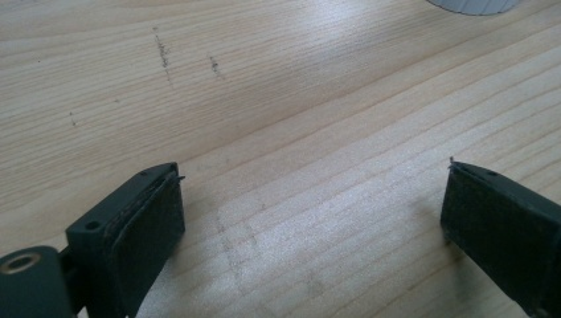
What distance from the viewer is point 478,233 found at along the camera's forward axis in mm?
77

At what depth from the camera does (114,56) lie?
0.452 ft

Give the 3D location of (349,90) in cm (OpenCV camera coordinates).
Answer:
(3.0, -3.0, 12.6)

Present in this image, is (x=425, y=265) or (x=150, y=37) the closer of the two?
(x=425, y=265)

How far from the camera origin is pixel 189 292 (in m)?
0.091

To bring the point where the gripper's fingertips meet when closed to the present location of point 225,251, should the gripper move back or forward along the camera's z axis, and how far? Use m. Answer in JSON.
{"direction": "back", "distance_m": 0.017}

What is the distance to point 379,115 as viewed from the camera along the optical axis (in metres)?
0.120

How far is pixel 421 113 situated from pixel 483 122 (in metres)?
0.025

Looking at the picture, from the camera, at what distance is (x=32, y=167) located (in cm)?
11.2

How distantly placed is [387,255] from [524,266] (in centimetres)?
3.7

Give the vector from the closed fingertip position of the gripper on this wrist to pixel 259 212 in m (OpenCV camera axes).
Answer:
(-0.017, 0.012, -0.011)

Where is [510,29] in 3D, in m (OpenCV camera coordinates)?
(0.114, -0.064, 0.141)

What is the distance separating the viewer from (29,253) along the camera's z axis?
0.180ft

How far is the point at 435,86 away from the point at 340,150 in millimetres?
55

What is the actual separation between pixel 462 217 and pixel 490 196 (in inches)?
0.46

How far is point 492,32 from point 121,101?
0.589 feet

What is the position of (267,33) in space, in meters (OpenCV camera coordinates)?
(-0.006, -0.063, 0.143)

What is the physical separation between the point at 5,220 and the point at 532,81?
219mm

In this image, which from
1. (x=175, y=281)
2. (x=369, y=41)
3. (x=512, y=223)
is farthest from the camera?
(x=369, y=41)

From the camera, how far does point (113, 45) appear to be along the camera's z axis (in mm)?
141

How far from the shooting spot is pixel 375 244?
96 millimetres

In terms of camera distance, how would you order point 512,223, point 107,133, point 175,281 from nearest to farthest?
point 512,223
point 175,281
point 107,133

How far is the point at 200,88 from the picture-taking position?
128mm

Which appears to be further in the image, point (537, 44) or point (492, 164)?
point (537, 44)

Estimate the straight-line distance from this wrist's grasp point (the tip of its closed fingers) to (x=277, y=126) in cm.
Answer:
2.4

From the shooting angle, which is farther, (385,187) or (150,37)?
(150,37)

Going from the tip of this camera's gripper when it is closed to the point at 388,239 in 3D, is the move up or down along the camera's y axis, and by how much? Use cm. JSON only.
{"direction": "down", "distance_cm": 2.0}
